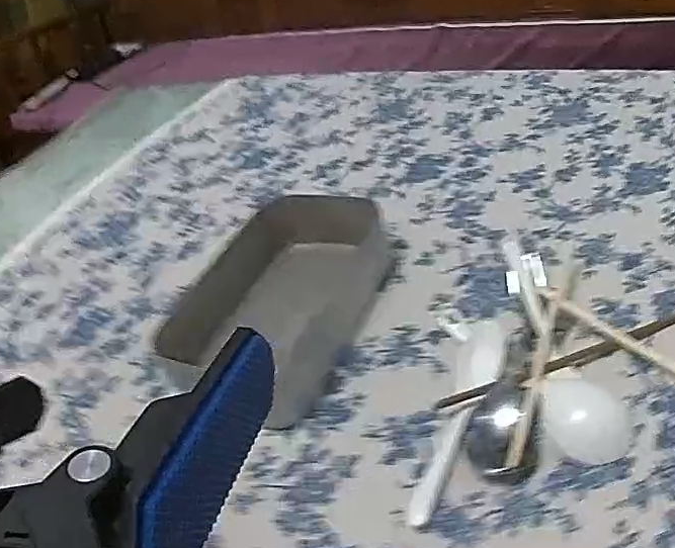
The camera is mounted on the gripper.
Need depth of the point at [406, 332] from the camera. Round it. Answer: About 47 cm
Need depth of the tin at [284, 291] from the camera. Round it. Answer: About 55 cm
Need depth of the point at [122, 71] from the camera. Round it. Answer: About 176 cm
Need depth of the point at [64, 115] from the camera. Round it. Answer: About 154 cm
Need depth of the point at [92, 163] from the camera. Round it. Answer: About 91 cm
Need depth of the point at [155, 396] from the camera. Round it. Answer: About 48 cm
